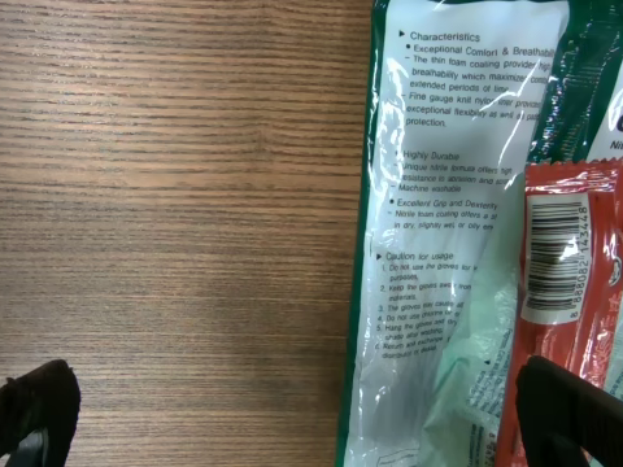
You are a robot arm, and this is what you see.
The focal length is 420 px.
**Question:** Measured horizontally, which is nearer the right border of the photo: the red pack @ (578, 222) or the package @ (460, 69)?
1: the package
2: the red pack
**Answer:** 2: the red pack

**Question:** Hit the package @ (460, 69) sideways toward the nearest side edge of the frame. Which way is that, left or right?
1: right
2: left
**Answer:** 1: right

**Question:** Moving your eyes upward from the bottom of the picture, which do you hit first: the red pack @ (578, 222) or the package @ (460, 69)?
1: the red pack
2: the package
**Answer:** 1: the red pack

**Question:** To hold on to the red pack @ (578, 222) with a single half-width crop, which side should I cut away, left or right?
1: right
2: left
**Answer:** 2: left

